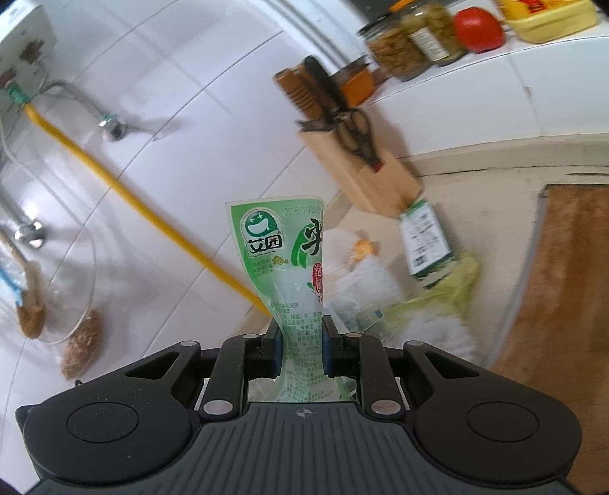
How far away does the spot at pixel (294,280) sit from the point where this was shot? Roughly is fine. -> about 12 cm
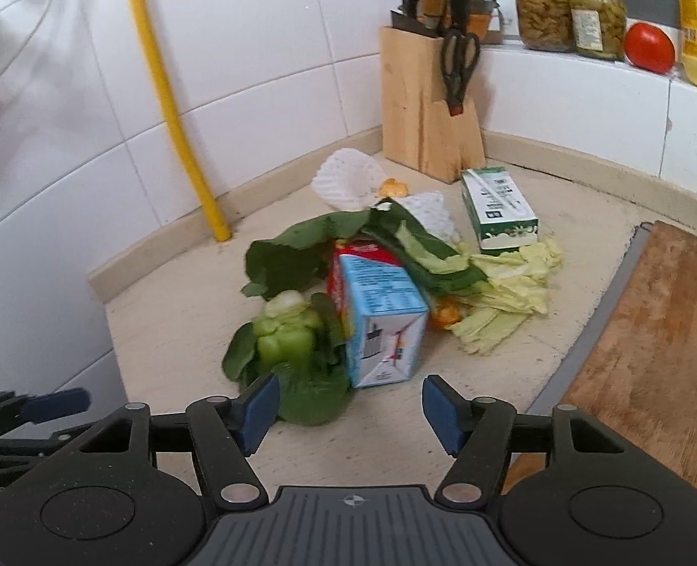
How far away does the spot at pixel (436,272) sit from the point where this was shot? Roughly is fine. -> about 25 cm
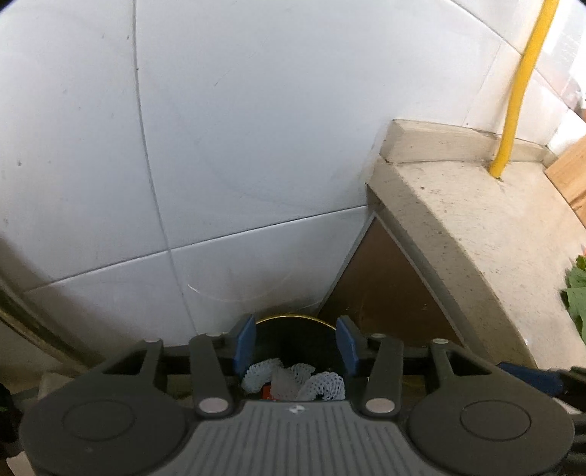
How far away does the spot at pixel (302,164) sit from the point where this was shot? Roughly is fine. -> about 24 cm
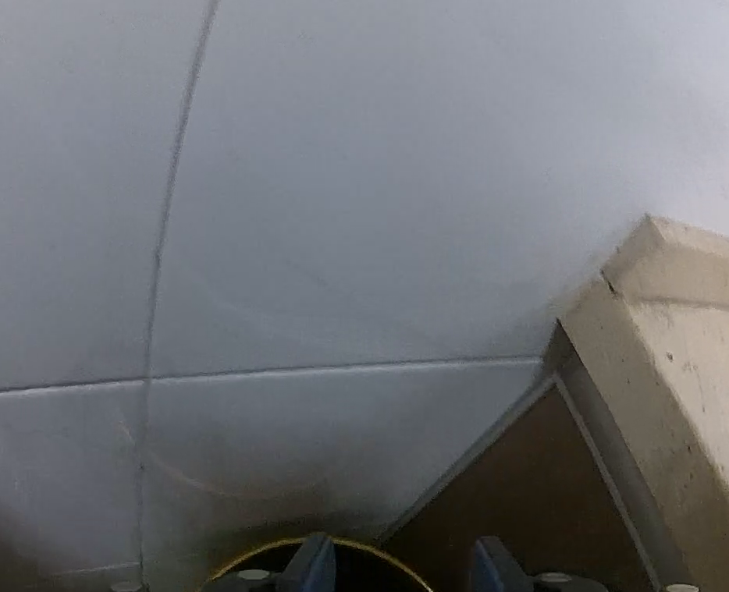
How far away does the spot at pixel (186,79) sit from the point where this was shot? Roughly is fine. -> about 14 cm
